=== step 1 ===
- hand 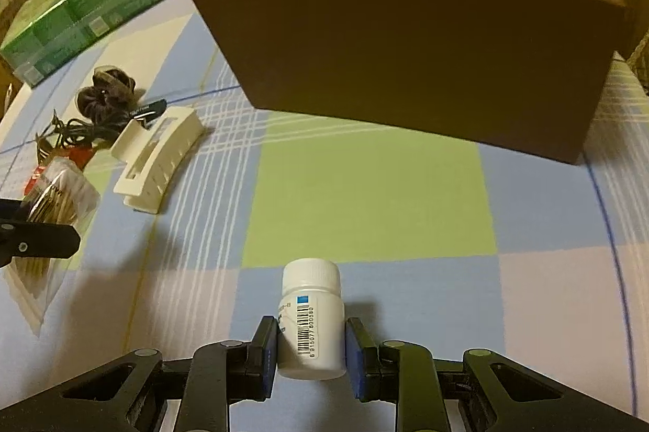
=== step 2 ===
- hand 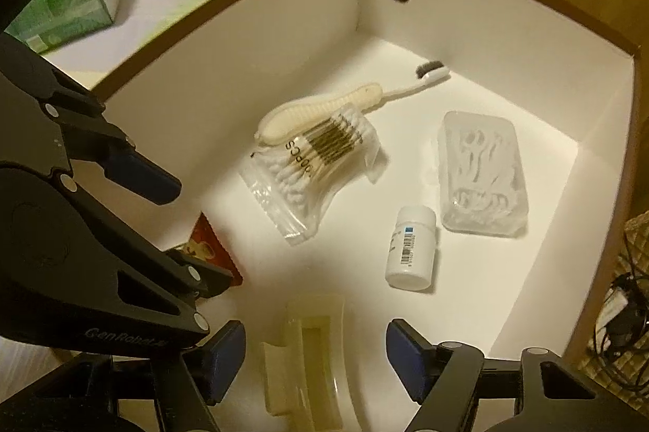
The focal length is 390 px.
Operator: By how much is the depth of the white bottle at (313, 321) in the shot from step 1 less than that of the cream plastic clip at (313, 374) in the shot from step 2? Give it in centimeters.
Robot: 5.9 centimeters
